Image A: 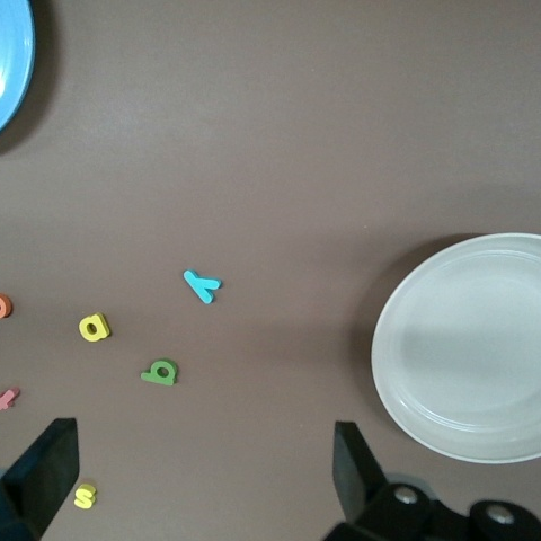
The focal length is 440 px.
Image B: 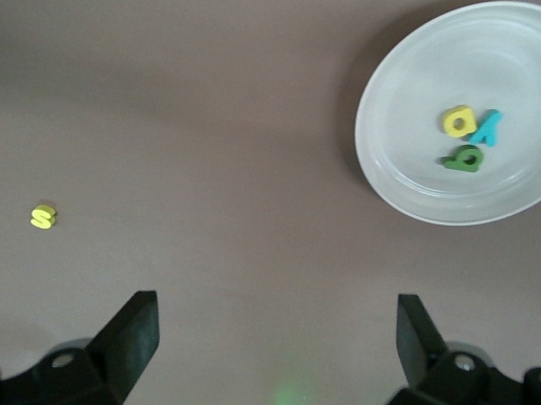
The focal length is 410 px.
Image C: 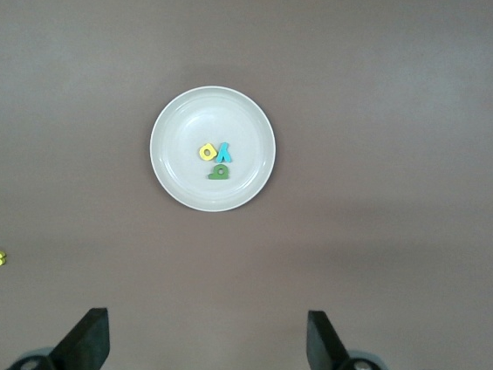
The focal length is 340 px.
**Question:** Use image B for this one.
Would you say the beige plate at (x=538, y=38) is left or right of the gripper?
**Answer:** Relative to the end effector, the beige plate at (x=538, y=38) falls on the right.

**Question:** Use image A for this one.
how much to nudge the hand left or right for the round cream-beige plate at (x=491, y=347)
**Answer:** Centering the tool tip on the round cream-beige plate at (x=491, y=347) calls for a sideways translation of 22.7 cm to the right.

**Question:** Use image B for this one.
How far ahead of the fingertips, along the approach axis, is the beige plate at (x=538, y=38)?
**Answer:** Moving straight along its axis, the tool tip reaches the level of the beige plate at (x=538, y=38) after 15.6 cm.

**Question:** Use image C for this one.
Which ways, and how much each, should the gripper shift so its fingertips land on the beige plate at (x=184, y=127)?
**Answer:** I can touch the beige plate at (x=184, y=127) with my fingertips by moving 6.4 cm to the left, 12.3 cm up and 39.7 cm forward.

